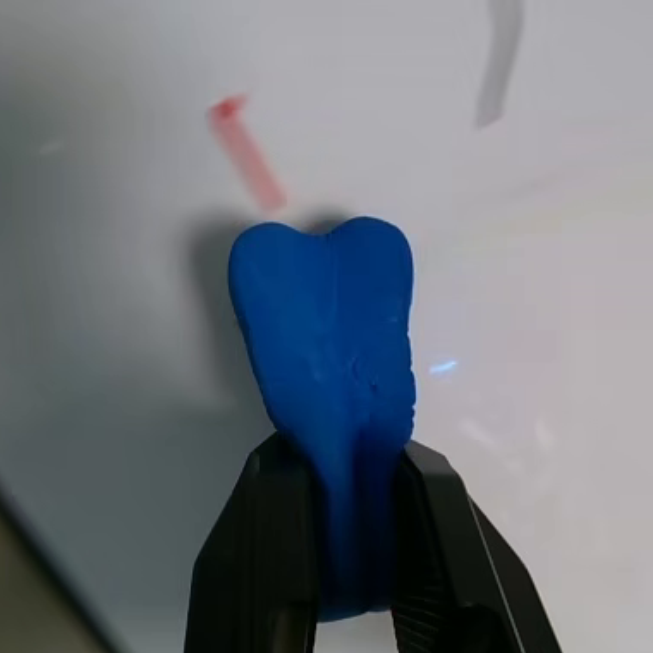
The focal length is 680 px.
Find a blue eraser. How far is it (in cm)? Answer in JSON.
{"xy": [320, 301], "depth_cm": 12.1}
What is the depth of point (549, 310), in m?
0.16
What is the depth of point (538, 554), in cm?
17.5
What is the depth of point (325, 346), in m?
0.12
